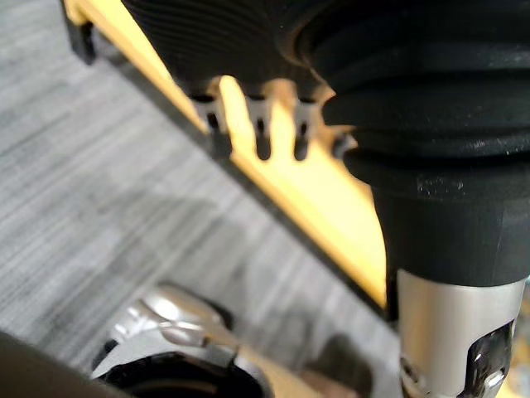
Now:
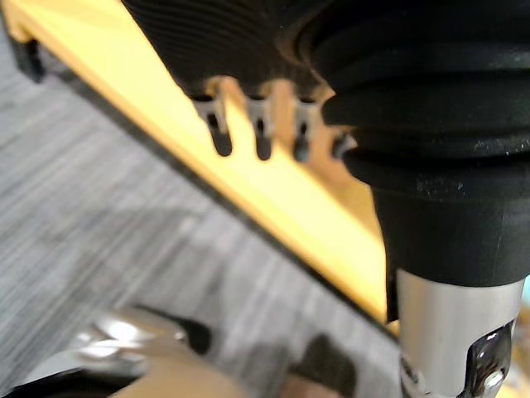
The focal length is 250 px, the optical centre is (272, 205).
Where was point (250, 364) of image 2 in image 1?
[269, 353]
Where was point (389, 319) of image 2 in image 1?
on the gripper
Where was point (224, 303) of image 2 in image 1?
[248, 291]
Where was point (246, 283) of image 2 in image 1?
[270, 273]
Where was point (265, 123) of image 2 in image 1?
on the gripper
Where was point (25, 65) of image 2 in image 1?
[78, 46]
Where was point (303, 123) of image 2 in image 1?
on the gripper
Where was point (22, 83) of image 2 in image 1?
[75, 64]
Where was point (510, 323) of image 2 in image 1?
on the gripper
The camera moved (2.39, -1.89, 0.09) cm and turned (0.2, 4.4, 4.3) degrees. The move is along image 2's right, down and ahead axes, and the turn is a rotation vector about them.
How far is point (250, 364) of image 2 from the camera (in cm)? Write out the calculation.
Same point in image 1: (269, 353)
Lens distortion: small
Without the rotation = (269, 353) rotated by (-0.2, -4.4, -4.3) degrees = (261, 355)
Parallax in x = 261 - 250 = 11 px
Pixels from centre = 261 - 272 = -11 px
Depth = (focal length * move right - pixels from centre * move ahead) / parallax = (250 * 2.39 - (-11) * 0.09) / 11 = (597.5 - (-0.99)) / 11 = 598.49 / 11 = 54.4 cm
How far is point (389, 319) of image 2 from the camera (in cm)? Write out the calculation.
Same point in image 1: it moves with the camera, so can't triangulate
Depth ≈ 7.8 cm
